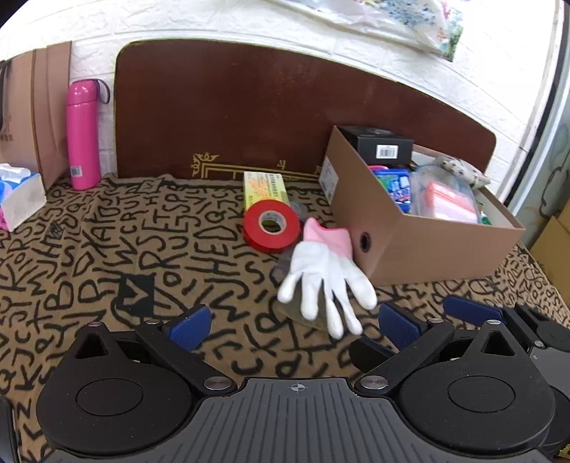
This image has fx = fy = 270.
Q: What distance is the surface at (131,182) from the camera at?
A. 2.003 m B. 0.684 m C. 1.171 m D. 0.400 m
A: D. 0.400 m
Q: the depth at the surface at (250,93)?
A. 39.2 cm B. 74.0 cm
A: A. 39.2 cm
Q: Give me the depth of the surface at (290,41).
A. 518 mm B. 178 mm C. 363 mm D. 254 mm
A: C. 363 mm
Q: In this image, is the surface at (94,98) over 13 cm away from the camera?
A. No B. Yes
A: B. Yes
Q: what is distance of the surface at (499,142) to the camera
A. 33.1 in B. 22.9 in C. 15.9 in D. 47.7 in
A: B. 22.9 in
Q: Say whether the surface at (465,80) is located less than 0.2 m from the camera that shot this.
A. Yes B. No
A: B. No
